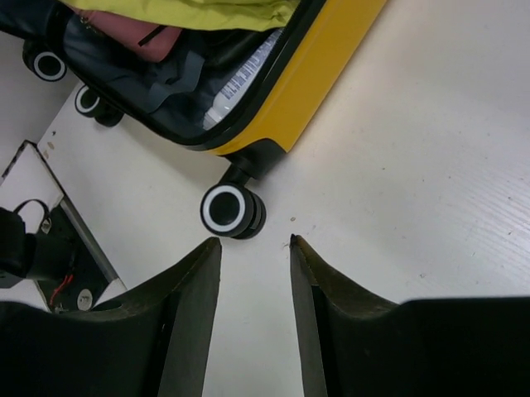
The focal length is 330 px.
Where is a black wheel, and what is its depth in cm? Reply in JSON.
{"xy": [233, 211], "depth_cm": 31.3}
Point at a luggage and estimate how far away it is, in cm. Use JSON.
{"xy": [170, 94], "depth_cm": 34.1}
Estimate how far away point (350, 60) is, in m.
0.348
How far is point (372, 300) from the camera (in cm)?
7.5
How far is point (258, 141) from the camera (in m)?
0.291
